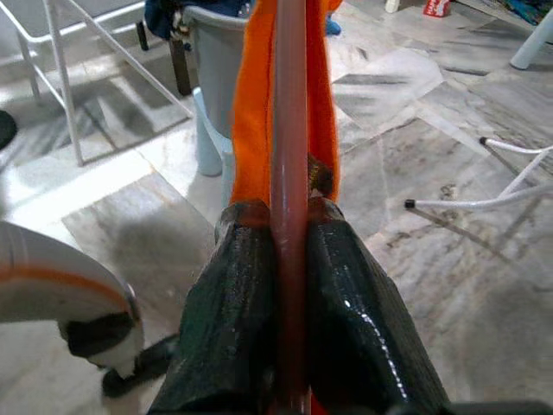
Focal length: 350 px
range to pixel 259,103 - 130mm
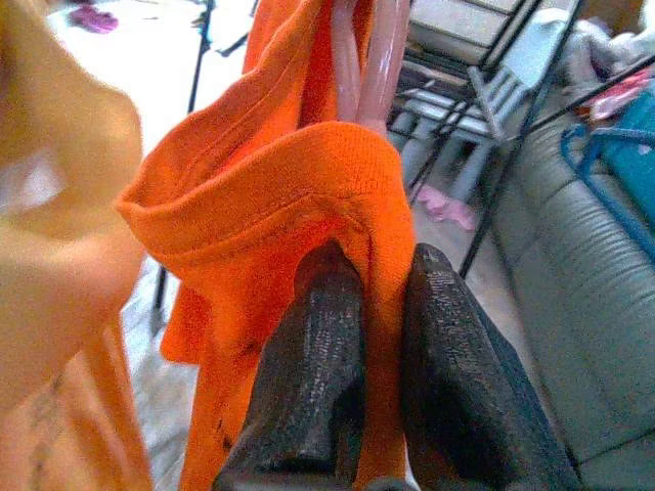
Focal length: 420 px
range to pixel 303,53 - 119mm
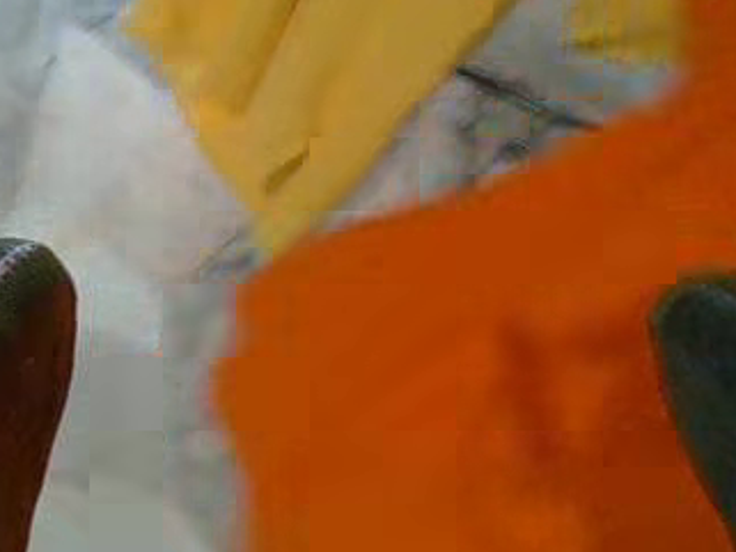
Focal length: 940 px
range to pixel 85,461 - 780mm
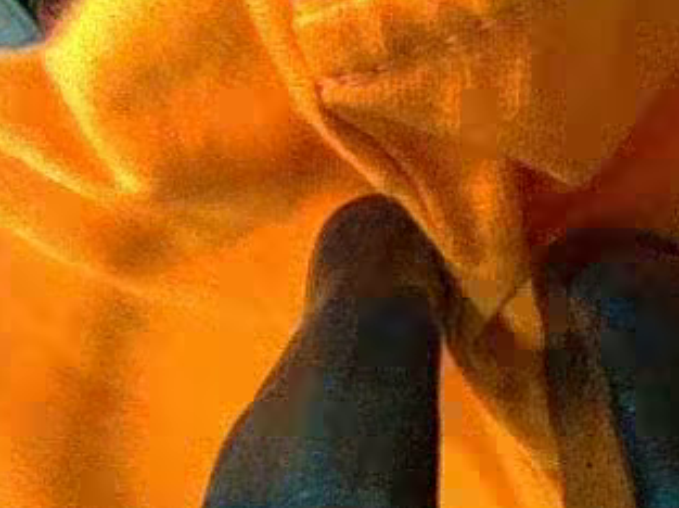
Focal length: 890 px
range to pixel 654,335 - 66mm
